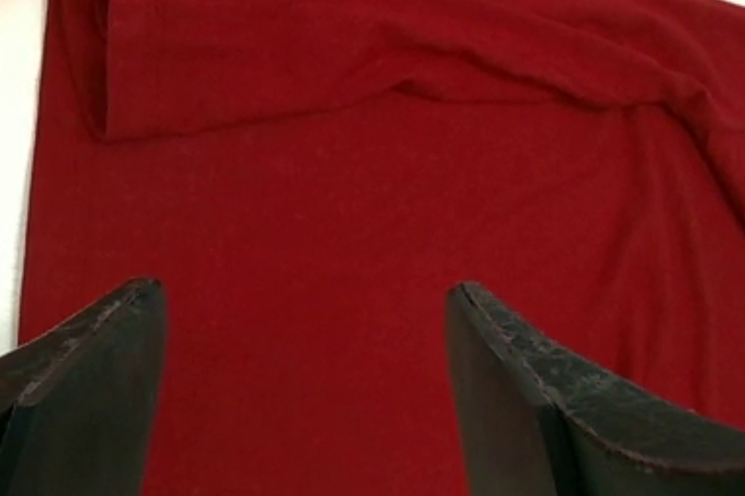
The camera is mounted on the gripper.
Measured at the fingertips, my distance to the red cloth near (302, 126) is 23.0 centimeters.
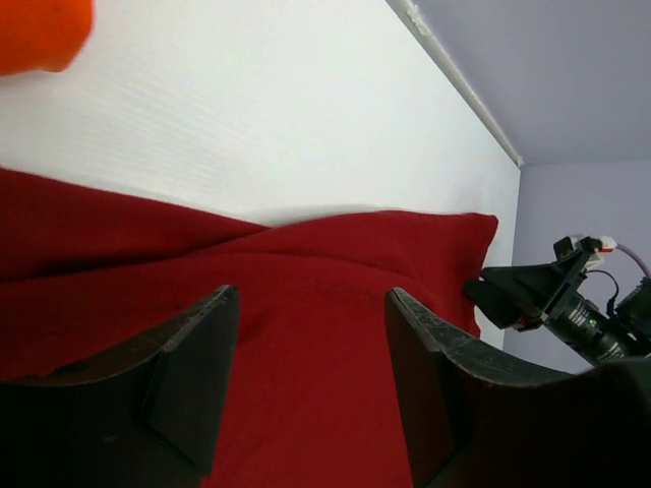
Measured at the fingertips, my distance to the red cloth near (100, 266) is 9.5 centimeters.
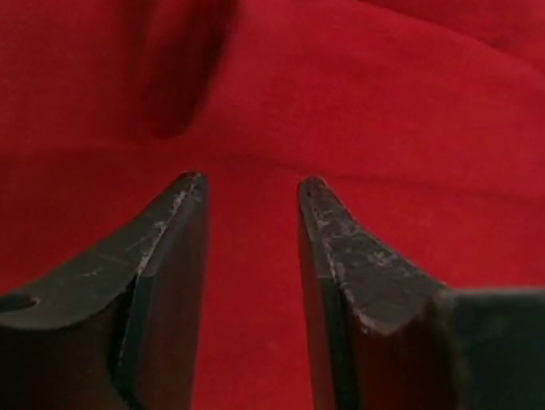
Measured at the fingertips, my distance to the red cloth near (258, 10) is 4.7 centimeters.
